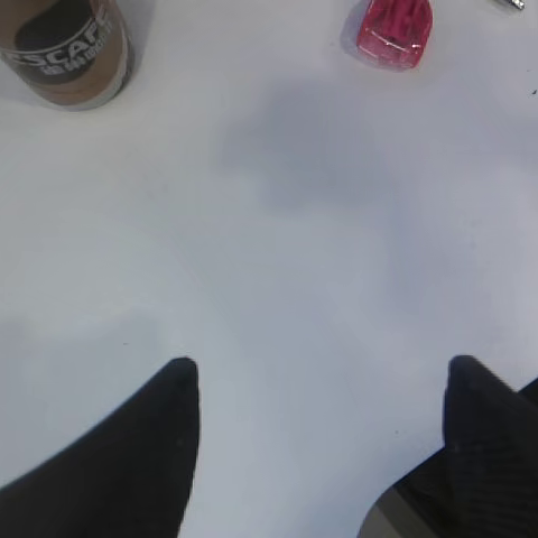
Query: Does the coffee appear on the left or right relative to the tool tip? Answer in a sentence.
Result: In this image, the coffee sits on the gripper's left.
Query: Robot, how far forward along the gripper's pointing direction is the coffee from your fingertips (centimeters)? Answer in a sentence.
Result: The forward offset of the coffee from the gripper's fingertips along the gripper's axis is 14.5 centimetres.
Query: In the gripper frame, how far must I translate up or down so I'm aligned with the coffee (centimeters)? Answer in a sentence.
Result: In the eye-in-hand camera, the up/down gap between the gripper's aim and the coffee is 6.9 centimetres up.
